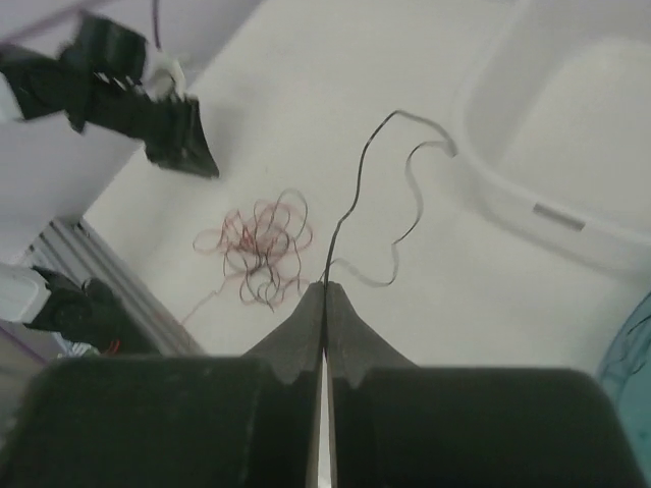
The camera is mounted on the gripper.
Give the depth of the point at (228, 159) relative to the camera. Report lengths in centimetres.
Approximately 69.0 cm
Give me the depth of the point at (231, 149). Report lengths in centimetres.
Approximately 69.8 cm
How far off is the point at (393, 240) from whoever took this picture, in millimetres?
Approximately 531 mm
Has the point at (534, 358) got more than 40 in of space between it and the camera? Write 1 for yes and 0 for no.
0
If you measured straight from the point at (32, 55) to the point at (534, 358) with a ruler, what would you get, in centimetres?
Approximately 61.4 cm
